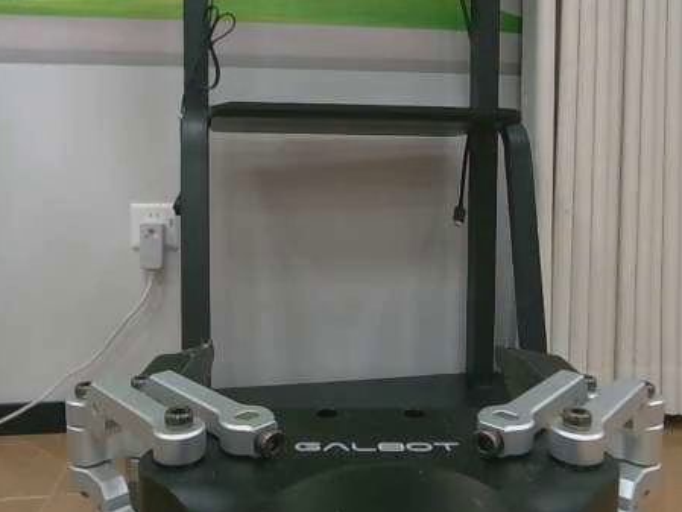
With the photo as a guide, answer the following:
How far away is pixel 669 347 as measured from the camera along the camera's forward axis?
1.15 m

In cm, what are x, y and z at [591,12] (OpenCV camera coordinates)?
(45.1, -43.8, 104.8)

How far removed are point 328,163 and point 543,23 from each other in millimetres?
465

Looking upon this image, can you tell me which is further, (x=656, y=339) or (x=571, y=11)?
(x=656, y=339)

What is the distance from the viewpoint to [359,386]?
113.4 cm

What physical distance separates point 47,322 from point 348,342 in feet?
1.87

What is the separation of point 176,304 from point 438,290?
1.693 ft

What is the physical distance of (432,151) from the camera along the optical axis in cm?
117.2

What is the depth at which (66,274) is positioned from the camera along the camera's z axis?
108.4 cm

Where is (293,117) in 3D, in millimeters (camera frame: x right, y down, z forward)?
(-67, -197, 837)

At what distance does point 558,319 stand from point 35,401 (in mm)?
970

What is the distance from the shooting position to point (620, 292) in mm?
1126

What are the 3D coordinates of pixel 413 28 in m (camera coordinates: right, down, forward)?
(0.142, -0.444, 1.133)

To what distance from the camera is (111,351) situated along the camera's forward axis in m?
1.12

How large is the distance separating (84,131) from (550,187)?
0.85m

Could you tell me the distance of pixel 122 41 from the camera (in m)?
1.04

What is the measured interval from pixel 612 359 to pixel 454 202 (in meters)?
0.42

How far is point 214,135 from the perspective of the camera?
109.4cm

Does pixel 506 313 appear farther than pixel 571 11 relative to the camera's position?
Yes

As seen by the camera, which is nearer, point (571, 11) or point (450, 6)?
point (571, 11)

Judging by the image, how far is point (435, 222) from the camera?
119.6cm
